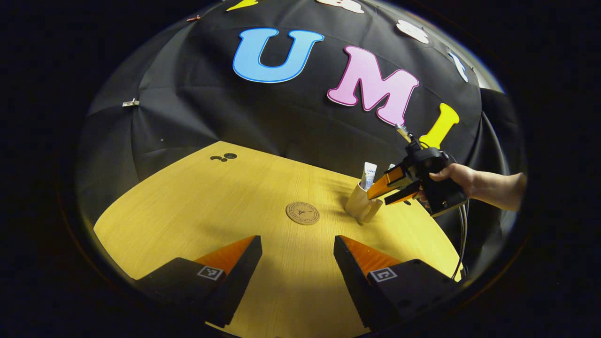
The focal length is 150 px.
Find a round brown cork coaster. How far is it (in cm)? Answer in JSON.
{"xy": [303, 212], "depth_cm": 34.9}
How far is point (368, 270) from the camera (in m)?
0.079
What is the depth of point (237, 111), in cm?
49.9
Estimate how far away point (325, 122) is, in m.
0.534
